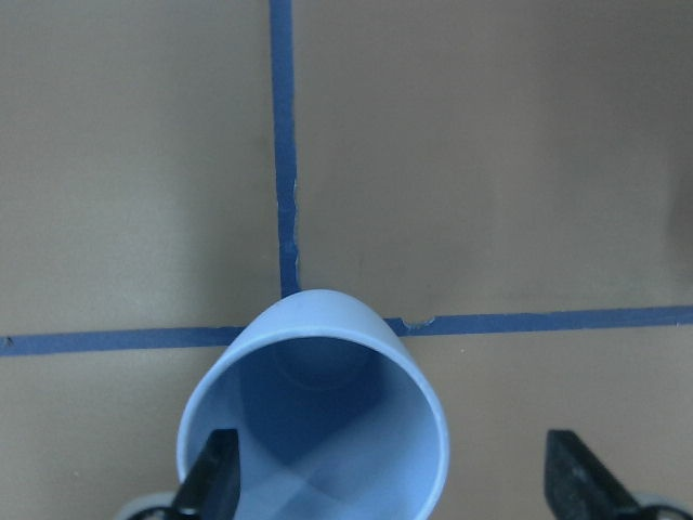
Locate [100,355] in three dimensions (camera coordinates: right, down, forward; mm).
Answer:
(-123, 46, 248)

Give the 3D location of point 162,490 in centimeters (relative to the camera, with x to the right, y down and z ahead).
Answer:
(-9.7, 11.9, 26.1)

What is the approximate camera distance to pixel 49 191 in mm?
234

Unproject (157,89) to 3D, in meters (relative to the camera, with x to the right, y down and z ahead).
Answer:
(-0.087, -0.078, 0.228)

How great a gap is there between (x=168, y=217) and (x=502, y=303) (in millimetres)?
168

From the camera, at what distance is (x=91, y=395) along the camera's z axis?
252 mm

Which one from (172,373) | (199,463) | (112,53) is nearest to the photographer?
(199,463)

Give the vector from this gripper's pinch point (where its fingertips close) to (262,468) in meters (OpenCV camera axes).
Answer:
(-0.045, 0.021, 0.030)

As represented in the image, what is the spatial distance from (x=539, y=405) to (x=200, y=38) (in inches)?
9.55

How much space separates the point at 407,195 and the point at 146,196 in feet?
0.404

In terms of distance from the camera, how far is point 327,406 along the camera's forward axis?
242 mm

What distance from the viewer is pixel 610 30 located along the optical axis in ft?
0.754

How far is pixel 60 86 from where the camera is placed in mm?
227

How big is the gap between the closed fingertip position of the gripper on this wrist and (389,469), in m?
0.032

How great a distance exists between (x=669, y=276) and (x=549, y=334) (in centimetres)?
6.6

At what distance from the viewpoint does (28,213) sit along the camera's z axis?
236mm

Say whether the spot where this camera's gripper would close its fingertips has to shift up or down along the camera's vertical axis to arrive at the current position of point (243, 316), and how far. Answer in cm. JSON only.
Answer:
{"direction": "up", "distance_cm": 3.0}

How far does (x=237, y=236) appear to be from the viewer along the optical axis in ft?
0.788

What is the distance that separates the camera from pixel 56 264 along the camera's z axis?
240 mm

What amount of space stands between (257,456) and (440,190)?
14.2 cm

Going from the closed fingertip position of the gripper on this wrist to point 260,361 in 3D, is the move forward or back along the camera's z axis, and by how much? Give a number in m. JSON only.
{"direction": "forward", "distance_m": 0.071}

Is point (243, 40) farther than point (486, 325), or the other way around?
point (486, 325)

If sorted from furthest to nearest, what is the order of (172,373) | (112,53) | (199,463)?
(172,373) > (112,53) > (199,463)

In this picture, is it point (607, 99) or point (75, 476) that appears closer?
point (607, 99)

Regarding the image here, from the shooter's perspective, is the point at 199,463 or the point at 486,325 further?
the point at 486,325

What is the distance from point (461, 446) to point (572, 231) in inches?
4.86

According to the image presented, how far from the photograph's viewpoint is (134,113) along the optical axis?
0.753ft
